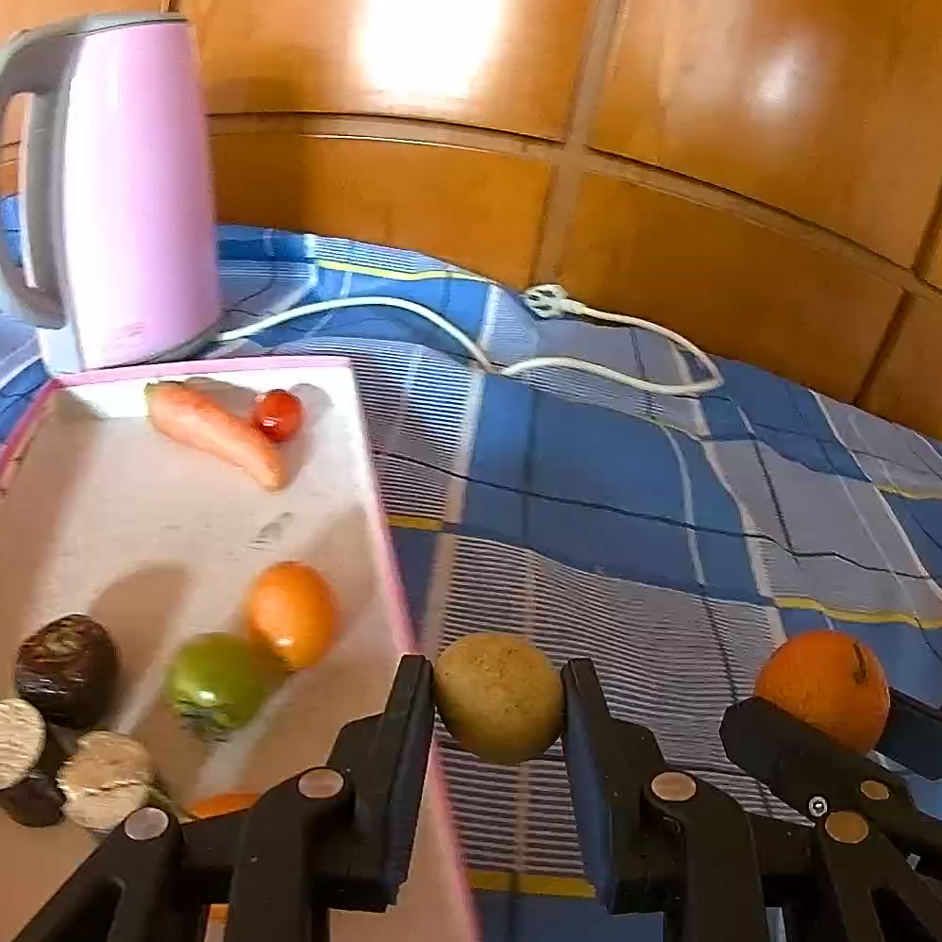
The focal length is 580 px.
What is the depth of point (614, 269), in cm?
49.1
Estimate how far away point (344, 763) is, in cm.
8.6
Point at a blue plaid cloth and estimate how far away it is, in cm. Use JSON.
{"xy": [664, 538], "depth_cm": 30.6}
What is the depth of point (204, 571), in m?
0.22
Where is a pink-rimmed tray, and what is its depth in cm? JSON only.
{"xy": [97, 516], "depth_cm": 22.7}
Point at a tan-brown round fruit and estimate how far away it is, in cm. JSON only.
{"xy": [500, 704], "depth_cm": 10.7}
